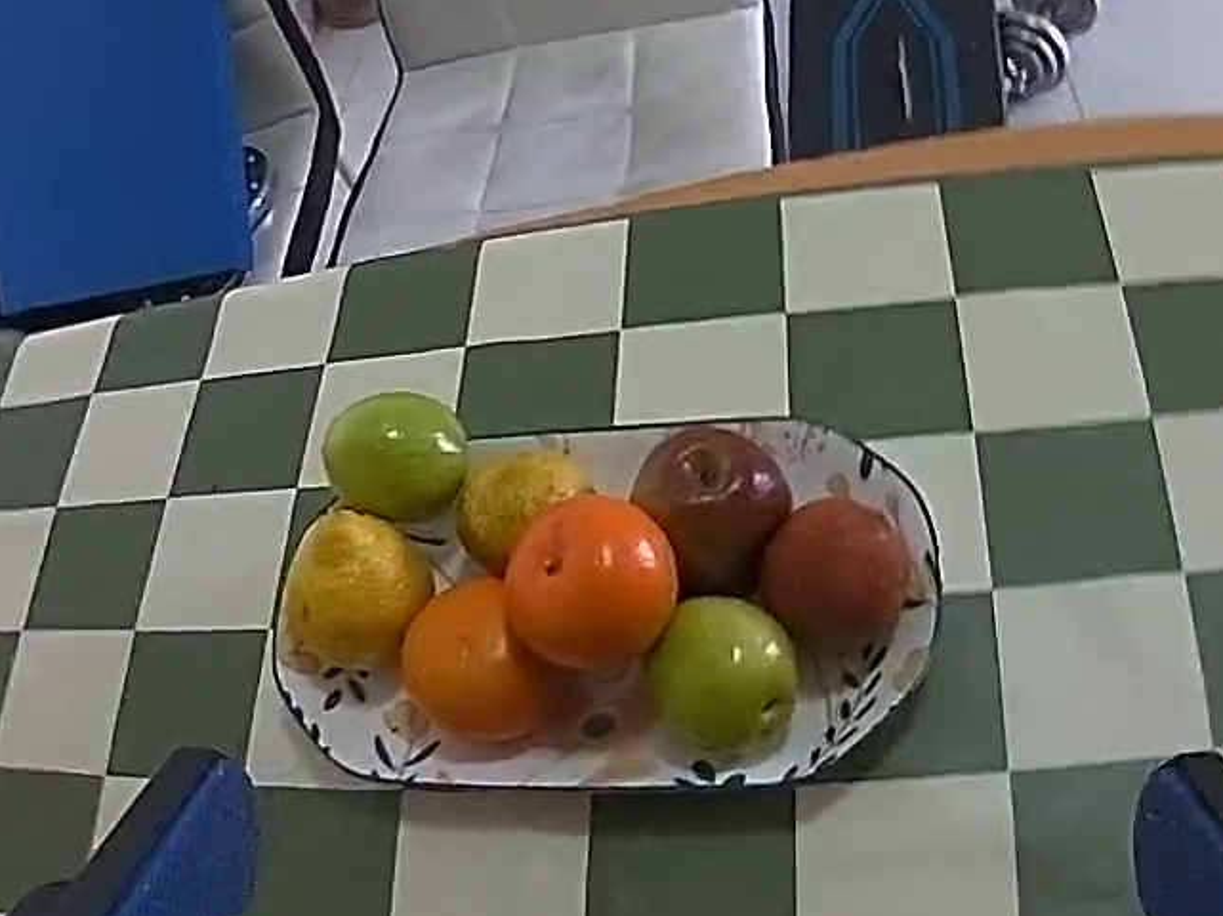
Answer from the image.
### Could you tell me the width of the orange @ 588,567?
~0.059m

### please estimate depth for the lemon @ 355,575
~0.440m

